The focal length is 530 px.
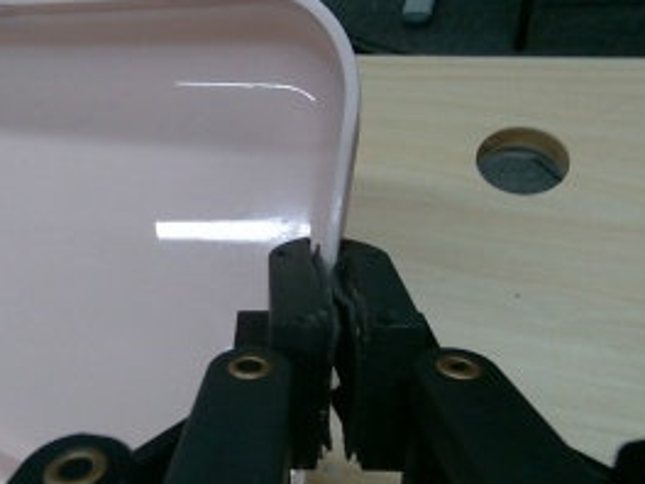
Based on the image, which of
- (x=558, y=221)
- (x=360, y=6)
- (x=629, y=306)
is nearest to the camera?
(x=629, y=306)

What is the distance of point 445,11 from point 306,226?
1.34 meters

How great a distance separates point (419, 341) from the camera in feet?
0.26

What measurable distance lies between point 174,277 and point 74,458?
112 mm

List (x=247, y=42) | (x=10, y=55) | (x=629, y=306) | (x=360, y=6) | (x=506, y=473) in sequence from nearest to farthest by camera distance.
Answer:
1. (x=506, y=473)
2. (x=247, y=42)
3. (x=10, y=55)
4. (x=629, y=306)
5. (x=360, y=6)

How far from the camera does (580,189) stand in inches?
11.83

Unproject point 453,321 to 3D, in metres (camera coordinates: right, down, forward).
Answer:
(0.065, 0.040, 0.272)

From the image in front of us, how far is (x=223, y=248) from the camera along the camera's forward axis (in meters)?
0.16

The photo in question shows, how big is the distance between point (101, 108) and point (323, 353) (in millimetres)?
136

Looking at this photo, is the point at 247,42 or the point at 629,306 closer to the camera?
the point at 247,42

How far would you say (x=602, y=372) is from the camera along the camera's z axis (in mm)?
250

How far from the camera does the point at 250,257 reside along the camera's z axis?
15.9cm

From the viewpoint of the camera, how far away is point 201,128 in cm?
16.6

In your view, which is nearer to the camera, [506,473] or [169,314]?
[506,473]

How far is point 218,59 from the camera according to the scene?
15.9 centimetres

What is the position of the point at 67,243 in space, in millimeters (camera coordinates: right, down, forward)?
(-88, 0, 176)

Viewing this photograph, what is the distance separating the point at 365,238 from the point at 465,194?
62 mm

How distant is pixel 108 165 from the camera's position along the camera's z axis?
175mm

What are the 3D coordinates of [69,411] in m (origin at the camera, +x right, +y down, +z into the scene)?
(-0.086, 0.058, 0.172)

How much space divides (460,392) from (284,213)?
0.10 metres

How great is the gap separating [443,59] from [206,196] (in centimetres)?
26.0

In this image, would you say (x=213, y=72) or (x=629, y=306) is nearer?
(x=213, y=72)

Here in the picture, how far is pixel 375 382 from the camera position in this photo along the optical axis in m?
0.08
